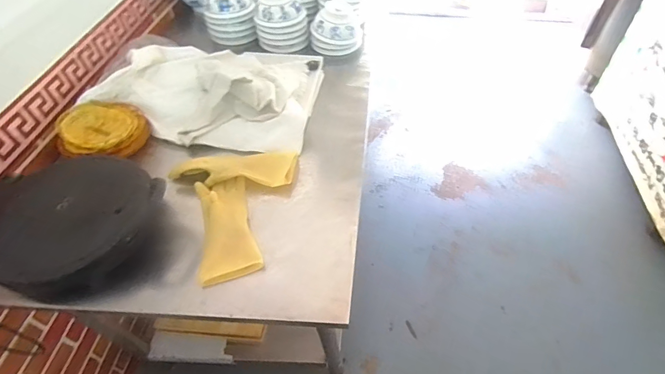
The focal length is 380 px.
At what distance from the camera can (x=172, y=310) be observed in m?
0.748

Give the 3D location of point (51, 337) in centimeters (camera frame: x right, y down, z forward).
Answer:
(-71.1, 38.5, 106.7)

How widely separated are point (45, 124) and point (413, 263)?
135.9 cm

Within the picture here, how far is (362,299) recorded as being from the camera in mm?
1513

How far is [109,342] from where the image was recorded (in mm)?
1283

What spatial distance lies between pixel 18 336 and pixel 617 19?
2.704m

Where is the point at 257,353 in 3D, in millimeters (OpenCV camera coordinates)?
(-233, 534, 1264)

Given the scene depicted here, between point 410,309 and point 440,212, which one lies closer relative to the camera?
point 410,309

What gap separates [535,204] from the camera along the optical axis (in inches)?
67.26

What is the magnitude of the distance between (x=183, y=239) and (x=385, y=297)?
2.994 feet

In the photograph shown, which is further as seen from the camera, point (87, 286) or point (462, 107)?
point (462, 107)

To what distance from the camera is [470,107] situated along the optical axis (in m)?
2.238

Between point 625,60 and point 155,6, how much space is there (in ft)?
7.030

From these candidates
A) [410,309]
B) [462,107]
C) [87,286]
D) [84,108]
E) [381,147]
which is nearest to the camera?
[87,286]

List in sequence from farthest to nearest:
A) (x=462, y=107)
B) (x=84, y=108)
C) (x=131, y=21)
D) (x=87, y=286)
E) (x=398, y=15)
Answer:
(x=398, y=15) > (x=462, y=107) > (x=131, y=21) > (x=84, y=108) > (x=87, y=286)

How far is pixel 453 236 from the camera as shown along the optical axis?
5.659 feet

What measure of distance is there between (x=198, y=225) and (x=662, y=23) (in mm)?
2045

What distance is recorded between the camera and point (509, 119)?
2.190 metres

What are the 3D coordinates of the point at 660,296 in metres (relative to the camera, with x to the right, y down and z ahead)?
(1.417, 0.477, 1.490)

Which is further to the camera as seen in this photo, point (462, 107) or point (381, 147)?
point (462, 107)

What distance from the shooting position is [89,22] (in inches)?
42.81

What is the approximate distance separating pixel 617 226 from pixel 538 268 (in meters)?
0.527

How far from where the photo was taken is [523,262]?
1563mm
